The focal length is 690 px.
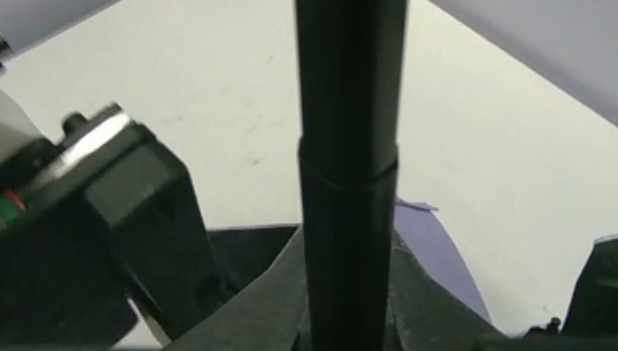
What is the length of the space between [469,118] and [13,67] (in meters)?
0.480

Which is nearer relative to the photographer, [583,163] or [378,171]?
[378,171]

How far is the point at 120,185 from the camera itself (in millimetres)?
160

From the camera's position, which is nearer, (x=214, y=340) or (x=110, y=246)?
(x=214, y=340)

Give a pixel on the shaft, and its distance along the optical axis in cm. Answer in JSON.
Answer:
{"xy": [352, 7], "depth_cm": 5.7}

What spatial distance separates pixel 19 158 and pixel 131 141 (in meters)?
0.025

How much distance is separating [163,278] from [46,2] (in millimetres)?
714

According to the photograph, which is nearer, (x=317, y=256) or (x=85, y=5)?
(x=317, y=256)

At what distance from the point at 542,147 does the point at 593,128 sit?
2.35 inches

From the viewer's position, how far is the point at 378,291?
83 mm

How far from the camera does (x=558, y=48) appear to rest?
677mm

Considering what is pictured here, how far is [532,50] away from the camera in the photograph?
70.7 cm

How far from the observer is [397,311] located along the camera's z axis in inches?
3.62

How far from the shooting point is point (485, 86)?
700 mm

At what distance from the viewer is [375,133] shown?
68 mm

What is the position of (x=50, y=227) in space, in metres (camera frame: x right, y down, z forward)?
(-0.058, 0.012, 0.161)

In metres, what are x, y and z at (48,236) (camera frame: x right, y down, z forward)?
(-0.059, 0.014, 0.163)

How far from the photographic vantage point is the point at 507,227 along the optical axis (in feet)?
1.983
